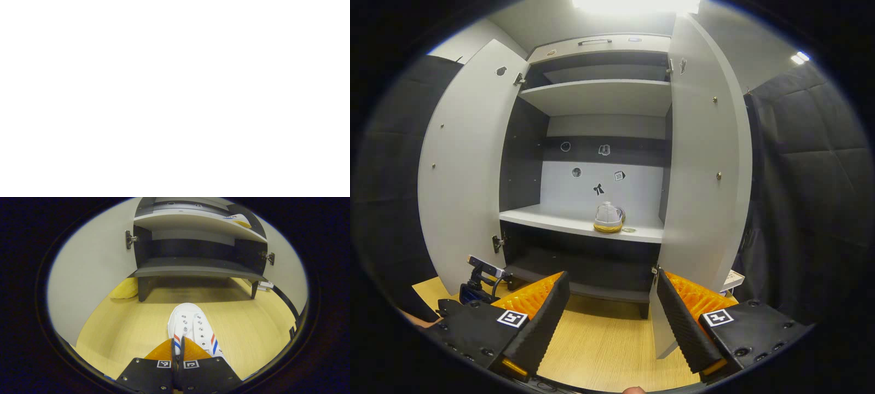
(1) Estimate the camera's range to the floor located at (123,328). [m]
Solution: 0.197 m
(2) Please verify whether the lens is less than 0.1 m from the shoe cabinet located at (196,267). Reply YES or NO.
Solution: NO
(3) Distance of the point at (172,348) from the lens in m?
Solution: 0.095 m
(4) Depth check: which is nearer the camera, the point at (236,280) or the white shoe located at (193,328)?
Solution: the white shoe located at (193,328)
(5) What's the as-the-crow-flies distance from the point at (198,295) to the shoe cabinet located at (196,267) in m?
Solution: 0.130 m
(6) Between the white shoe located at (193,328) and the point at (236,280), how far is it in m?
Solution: 0.446 m
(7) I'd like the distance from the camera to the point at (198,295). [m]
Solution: 0.305 m
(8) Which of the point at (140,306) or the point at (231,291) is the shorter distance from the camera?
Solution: the point at (140,306)
